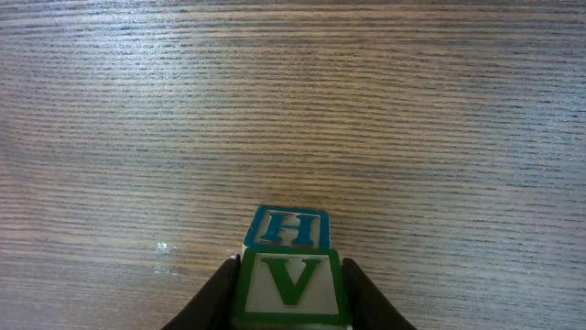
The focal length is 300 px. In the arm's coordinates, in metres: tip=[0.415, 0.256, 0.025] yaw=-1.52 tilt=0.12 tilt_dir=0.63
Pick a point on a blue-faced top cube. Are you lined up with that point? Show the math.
Blue-faced top cube: at (289, 227)
Going straight down, the gripper lands at: (295, 219)
Gap right in the image ≈ -0.001 m
Gap up in the image ≈ 0.007 m (as if seen from straight overhead; perspective puts the point's pixel below the landing spot)
Image right, in the arm's axes = (cos(yaw), sin(yaw)) = (cos(-1.52), sin(-1.52)) = (0.051, -0.999)
Image up, in the arm's axes = (-sin(yaw), cos(yaw)) = (0.999, 0.051)
Move = gap right × image right + gap up × image up = -0.001 × (0.051, -0.999) + 0.007 × (0.999, 0.051) = (0.007, 0.001) m
Goal = tip + move = (0.415, 0.256) + (0.007, 0.001) = (0.422, 0.257) m
Distance to move = √(0.007² + 0.001²) = 0.007 m
Lined up (within 0.02 m)? 0.007 < 0.02, so yes
